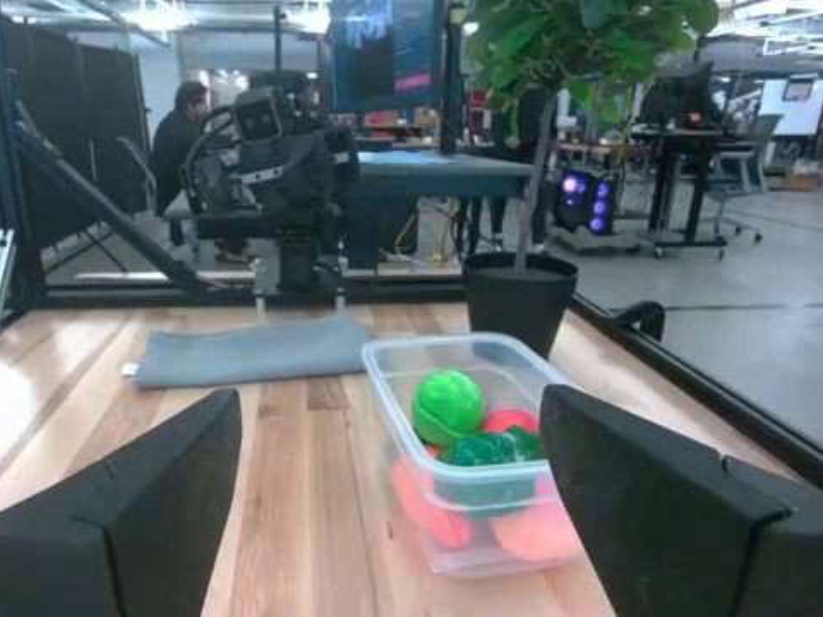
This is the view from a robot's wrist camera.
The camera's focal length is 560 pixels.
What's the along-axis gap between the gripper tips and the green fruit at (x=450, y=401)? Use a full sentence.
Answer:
The remaining forward travel before the fingers are even with the green fruit at (x=450, y=401) is 8.7 inches.
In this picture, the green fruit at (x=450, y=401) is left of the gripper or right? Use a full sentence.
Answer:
With respect to the fingers, the green fruit at (x=450, y=401) is located on the right.
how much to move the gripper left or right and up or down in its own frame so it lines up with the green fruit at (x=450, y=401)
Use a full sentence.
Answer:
The in-plane displacement from the gripper axis to the green fruit at (x=450, y=401) amounts to 2.4 inches to the right and 4.9 inches down.
